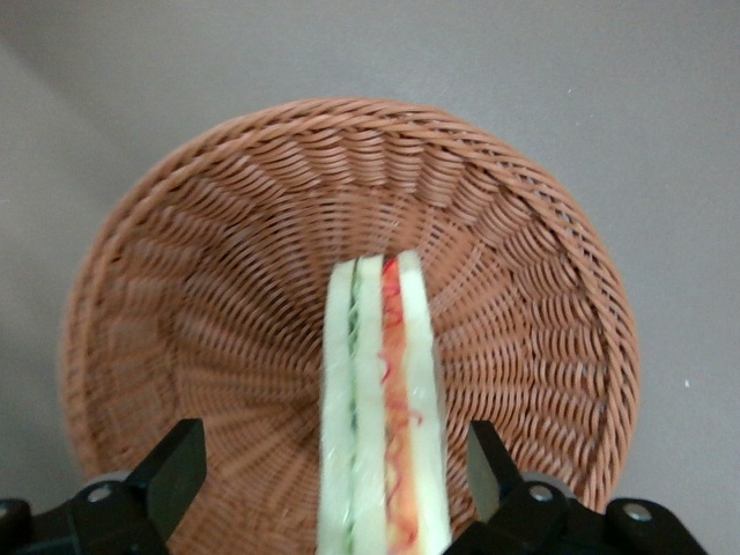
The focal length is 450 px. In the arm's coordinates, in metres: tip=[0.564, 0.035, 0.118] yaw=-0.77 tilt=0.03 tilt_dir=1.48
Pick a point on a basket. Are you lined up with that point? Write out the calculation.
Basket: pixel (232, 231)
Going straight down, the gripper lands at: (346, 392)
Offset right in the image ~ -0.068 m
Offset up in the image ~ 0.068 m
Image right, in the arm's axes = (cos(yaw), sin(yaw)) = (cos(-0.77), sin(-0.77)) = (0.718, -0.696)
Image up, in the arm's axes = (-sin(yaw), cos(yaw)) = (0.696, 0.718)
Move = offset right * image right + offset up * image up = -0.068 * (0.718, -0.696) + 0.068 * (0.696, 0.718) = (-0.001, 0.096) m
Goal = tip + move = (0.564, 0.035) + (-0.001, 0.096) = (0.563, 0.131) m
Length of the move = sqrt((-0.001)**2 + 0.096**2) = 0.096 m
Lined up (within 0.02 m)? 0.096 >= 0.02, so no
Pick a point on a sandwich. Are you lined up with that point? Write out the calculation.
Sandwich: pixel (382, 405)
Going straight down, the gripper lands at: (346, 392)
Offset right in the image ~ 0.016 m
Offset up in the image ~ -0.003 m
Image right, in the arm's axes = (cos(yaw), sin(yaw)) = (cos(-0.77), sin(-0.77)) = (0.718, -0.696)
Image up, in the arm's axes = (-sin(yaw), cos(yaw)) = (0.696, 0.718)
Move = offset right * image right + offset up * image up = 0.016 * (0.718, -0.696) + (-0.003) * (0.696, 0.718) = (0.009, -0.013) m
Goal = tip + move = (0.564, 0.035) + (0.009, -0.013) = (0.573, 0.022) m
Length of the move = sqrt(0.009**2 + (-0.013)**2) = 0.016 m
Lined up (within 0.02 m)? 0.016 < 0.02, so yes
